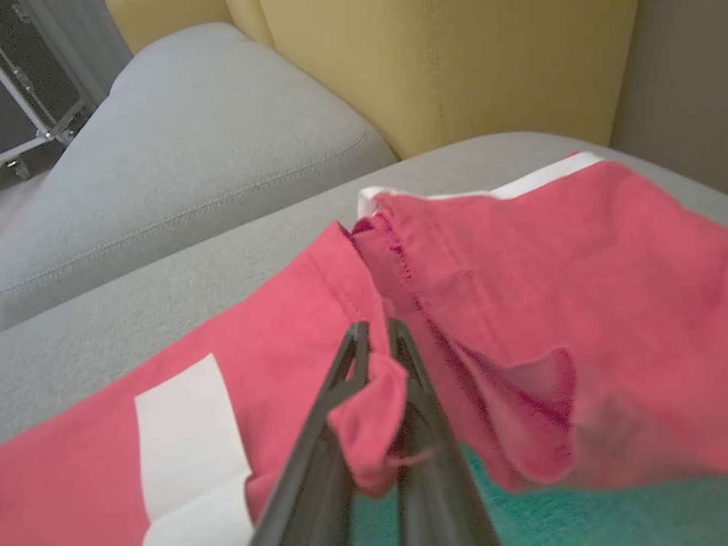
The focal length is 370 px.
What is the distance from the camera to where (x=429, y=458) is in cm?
6.3

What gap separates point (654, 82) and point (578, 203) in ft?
1.53

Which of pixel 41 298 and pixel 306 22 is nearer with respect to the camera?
pixel 41 298

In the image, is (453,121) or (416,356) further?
(453,121)

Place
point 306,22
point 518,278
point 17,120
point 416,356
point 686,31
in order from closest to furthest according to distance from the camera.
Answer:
point 416,356 → point 518,278 → point 686,31 → point 306,22 → point 17,120

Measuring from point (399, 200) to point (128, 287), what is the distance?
0.777ft

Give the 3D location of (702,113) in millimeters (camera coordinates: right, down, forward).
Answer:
(414, -196, 447)

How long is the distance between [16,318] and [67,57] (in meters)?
3.18

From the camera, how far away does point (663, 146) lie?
0.50m

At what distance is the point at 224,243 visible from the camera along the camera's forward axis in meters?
0.31

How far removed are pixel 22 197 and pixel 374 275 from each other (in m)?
2.40

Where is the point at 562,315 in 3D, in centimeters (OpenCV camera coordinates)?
(6.6, 1.4, 12.2)

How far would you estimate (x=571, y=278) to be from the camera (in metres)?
0.14

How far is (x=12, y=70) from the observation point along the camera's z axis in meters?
1.88

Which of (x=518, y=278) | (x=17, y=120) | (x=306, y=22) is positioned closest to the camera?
(x=518, y=278)

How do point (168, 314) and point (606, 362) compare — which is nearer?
point (606, 362)

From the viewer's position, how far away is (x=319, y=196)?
33.8 cm

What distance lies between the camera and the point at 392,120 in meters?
0.52

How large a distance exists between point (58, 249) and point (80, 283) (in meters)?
0.05

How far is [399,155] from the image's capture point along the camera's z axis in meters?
0.54

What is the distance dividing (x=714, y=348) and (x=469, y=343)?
0.08 m

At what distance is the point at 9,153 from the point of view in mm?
1959

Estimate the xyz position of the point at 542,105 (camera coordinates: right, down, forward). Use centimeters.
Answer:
(22.0, -20.6, 46.8)
